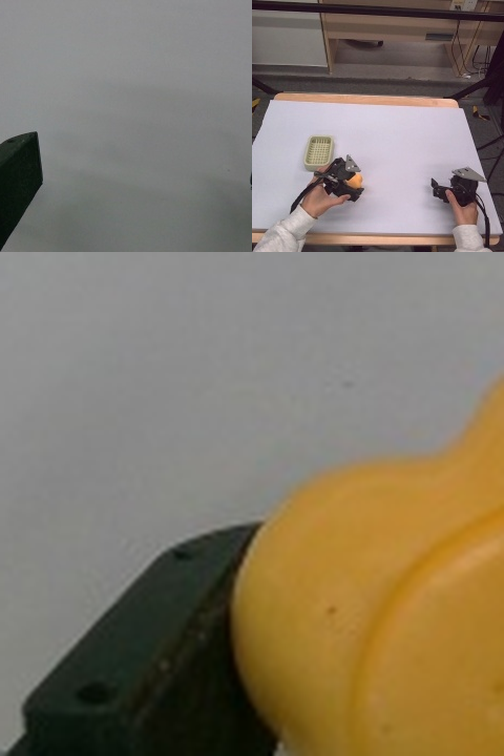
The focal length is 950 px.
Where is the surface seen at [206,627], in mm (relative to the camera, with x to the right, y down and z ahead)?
(-3, 10, 81)

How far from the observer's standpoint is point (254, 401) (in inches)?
6.41

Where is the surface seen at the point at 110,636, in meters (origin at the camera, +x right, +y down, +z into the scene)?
(-0.011, 0.011, 0.080)

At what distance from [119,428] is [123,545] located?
2.1 cm

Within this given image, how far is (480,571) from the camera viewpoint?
6.4 cm

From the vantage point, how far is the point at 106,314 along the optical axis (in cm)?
17.7

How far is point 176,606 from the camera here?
0.082 m

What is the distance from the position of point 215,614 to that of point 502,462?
2.8cm

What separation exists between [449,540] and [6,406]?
0.407ft

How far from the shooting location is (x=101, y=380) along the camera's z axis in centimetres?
17.3

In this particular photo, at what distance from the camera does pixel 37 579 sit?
16.4 cm

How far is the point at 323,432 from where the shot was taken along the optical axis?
0.157 m

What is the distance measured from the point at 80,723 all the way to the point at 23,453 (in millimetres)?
109

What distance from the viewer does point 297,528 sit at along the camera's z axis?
2.97 inches

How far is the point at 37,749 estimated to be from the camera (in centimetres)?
7.1

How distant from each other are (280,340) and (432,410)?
0.030m

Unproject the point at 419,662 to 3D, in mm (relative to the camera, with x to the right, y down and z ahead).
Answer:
(12, 11, 65)

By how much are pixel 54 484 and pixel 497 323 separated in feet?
0.257
